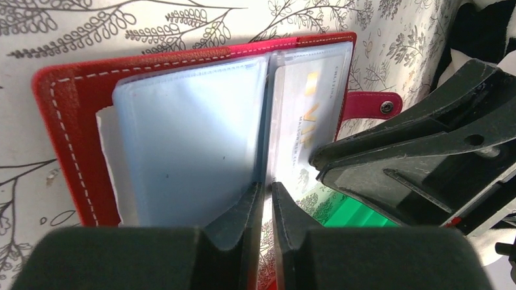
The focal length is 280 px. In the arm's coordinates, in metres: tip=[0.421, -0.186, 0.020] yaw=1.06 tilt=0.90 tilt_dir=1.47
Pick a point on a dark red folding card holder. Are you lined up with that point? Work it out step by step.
Dark red folding card holder: pixel (72, 86)
Going straight down, the gripper lands at: (264, 182)
Offset right in the picture ≈ -0.069 m
Offset up in the picture ≈ 0.069 m
Picture right, in the arm's axes = (cos(yaw), sin(yaw)) = (cos(1.06), sin(1.06)) = (0.489, 0.872)
Picture up, in the arm's axes = (-sin(yaw), cos(yaw)) = (-0.872, 0.489)
Move = offset right × picture right + offset up × picture up = -0.069 × (0.489, 0.872) + 0.069 × (-0.872, 0.489) = (-0.094, -0.026) m
Goal = tip + move = (0.421, -0.186) + (-0.094, -0.026) = (0.327, -0.212) m
Length of the move = √((-0.094)² + (-0.026)²) = 0.098 m
Lined up (within 0.02 m)? 0.098 ≥ 0.02, so no
